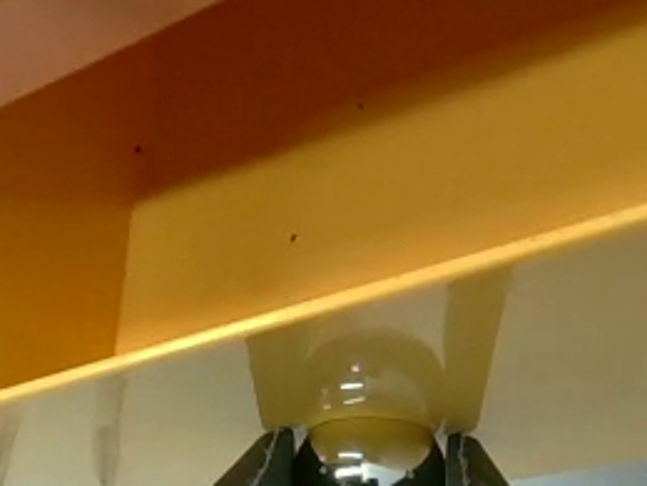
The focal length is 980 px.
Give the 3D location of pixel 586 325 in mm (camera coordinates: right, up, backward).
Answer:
(31, -10, -113)

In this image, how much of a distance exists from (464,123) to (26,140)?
0.350 feet

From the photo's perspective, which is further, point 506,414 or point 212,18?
point 212,18

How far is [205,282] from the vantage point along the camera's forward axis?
0.783 ft

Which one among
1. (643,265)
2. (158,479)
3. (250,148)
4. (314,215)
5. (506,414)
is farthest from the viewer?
(250,148)

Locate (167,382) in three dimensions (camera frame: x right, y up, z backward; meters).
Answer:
(-0.021, -0.019, -0.135)

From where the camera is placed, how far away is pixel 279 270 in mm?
225

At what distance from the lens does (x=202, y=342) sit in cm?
12.5

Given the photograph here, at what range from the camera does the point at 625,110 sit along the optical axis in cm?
18.5

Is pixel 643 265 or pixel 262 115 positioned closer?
pixel 643 265

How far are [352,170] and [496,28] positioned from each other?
0.144 ft

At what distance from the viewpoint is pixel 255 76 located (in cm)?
25.6

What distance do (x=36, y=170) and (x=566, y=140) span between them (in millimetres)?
128

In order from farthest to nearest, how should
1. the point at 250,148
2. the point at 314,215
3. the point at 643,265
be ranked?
the point at 250,148 > the point at 314,215 > the point at 643,265

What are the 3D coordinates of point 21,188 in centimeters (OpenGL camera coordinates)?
(-7.1, 1.2, -24.0)

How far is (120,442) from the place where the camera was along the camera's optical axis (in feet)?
0.520

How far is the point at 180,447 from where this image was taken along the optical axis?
0.159m

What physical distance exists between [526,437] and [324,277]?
80 mm

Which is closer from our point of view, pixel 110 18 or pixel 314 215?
pixel 110 18

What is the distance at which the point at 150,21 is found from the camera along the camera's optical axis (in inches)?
5.80

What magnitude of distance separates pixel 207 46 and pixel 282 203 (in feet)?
0.205

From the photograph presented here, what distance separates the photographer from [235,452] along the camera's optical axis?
0.525ft

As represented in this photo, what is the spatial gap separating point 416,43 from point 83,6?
9.7 cm
